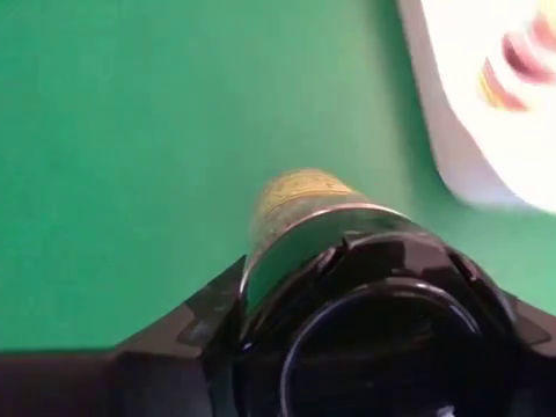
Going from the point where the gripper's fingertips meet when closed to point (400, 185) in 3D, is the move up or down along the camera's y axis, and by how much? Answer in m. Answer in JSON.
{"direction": "up", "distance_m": 0.030}

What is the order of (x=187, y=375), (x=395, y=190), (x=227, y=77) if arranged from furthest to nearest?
(x=227, y=77) → (x=395, y=190) → (x=187, y=375)

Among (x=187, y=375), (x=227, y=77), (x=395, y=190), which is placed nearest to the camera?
(x=187, y=375)

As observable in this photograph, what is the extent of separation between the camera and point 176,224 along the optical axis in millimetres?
202

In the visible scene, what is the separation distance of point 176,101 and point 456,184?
0.493 feet

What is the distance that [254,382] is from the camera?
0.063m

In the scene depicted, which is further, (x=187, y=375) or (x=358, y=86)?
(x=358, y=86)

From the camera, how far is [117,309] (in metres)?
0.204

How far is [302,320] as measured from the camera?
0.200 ft

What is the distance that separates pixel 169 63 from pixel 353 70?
4.00 inches

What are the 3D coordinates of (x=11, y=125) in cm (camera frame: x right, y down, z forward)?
(-15.7, -4.9, 23.0)

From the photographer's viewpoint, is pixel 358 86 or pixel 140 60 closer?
pixel 358 86

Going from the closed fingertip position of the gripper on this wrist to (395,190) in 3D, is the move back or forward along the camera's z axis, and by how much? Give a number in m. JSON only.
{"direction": "forward", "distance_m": 0.073}

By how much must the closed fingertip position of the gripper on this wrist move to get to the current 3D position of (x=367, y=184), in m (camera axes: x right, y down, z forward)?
(0.027, -0.031, 0.076)

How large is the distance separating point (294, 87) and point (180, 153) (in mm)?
70

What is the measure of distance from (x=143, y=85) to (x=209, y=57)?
0.041m

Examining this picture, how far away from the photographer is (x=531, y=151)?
6.60 inches

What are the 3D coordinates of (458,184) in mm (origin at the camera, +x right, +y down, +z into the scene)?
(79, -10, 161)

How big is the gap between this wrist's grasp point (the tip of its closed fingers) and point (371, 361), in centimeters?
4.8

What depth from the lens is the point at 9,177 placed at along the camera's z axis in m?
0.226

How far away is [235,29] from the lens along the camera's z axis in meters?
0.207

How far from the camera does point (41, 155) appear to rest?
8.79 inches

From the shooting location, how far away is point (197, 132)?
20.5 centimetres

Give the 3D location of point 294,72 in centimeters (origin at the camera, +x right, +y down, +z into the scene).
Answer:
(0.9, -7.1, 19.8)

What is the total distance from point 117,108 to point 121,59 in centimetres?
2.9

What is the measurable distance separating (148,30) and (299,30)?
87mm

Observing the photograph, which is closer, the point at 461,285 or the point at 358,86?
the point at 461,285
